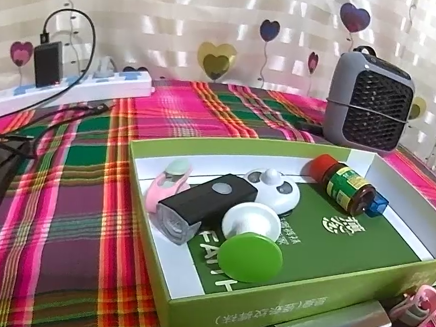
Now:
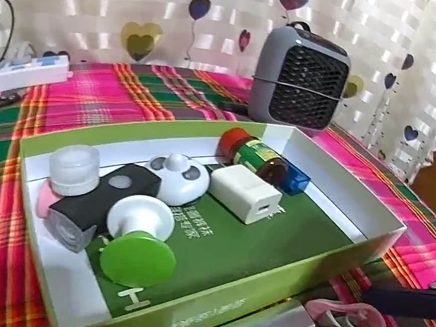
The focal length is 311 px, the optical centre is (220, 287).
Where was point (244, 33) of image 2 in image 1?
[313, 55]
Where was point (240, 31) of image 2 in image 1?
[308, 53]
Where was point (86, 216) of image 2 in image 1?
[193, 214]
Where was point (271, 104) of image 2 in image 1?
[344, 125]
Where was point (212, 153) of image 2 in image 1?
[299, 172]
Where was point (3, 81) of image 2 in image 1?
[88, 92]
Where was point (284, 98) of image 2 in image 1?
[356, 120]
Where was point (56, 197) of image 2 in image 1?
[164, 196]
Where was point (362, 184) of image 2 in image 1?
[431, 206]
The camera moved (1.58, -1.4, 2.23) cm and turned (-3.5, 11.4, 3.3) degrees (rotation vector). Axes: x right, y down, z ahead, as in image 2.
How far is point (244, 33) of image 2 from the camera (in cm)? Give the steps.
Same point in image 1: (313, 55)
Lens distortion: too large to triangulate
Depth: about 42.3 cm
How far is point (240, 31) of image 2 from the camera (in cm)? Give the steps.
Same point in image 1: (308, 53)
Lens distortion: too large to triangulate
Depth: about 41.7 cm
